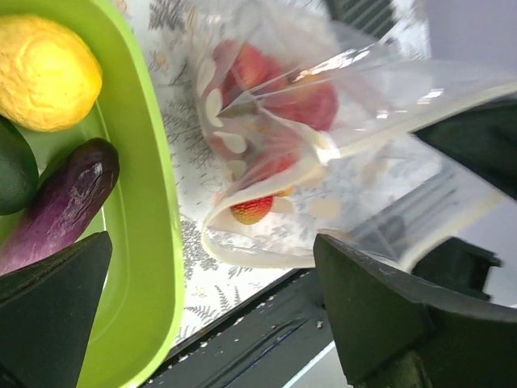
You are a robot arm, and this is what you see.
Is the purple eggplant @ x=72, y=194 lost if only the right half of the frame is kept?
Yes.
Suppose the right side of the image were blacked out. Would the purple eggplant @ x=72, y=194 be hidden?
No.
